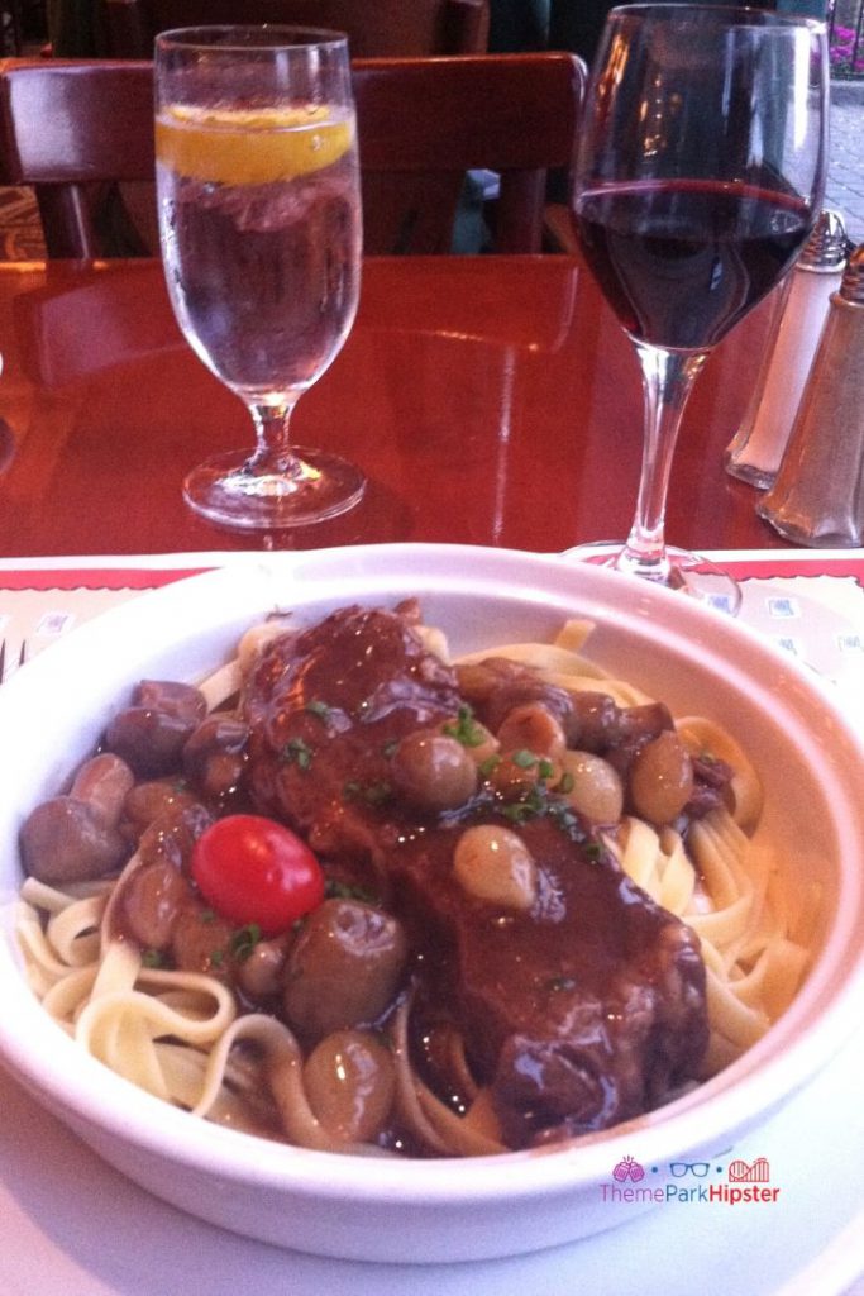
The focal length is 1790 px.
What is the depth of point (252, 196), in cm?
56.3
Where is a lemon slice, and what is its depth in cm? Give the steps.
Position in the image: (249, 143)
Edges: (156, 143), (349, 141)
Size in the image = sqrt((349 - 156)^2 + (143 - 141)^2) = 193 px
Physical size ≈ 6.1 cm
Depth = focal length * physical size / size in the image = 1790 * 6.1 / 193 = 56.6 cm
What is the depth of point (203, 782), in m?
0.458
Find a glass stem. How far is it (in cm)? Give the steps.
Position in the image: (657, 453)
Edges: (644, 576), (669, 353)
Size in the image = sqrt((669 - 644)^2 + (576 - 353)^2) = 224 px
Physical size ≈ 6.9 cm
Depth = focal length * physical size / size in the image = 1790 * 6.9 / 224 = 55.1 cm
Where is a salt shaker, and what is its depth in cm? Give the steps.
Position in the image: (791, 355)
Edges: (746, 481), (838, 214)
Size in the image = sqrt((838 - 746)^2 + (481 - 214)^2) = 282 px
Physical size ≈ 9.6 cm
Depth = focal length * physical size / size in the image = 1790 * 9.6 / 282 = 60.9 cm
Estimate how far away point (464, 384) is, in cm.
69.9
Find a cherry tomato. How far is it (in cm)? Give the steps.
Position in the image: (257, 872)
Edges: (197, 841), (316, 905)
Size in the image = sqrt((316 - 197)^2 + (905 - 841)^2) = 135 px
Physical size ≈ 3.2 cm
Depth = focal length * physical size / size in the image = 1790 * 3.2 / 135 = 42.4 cm
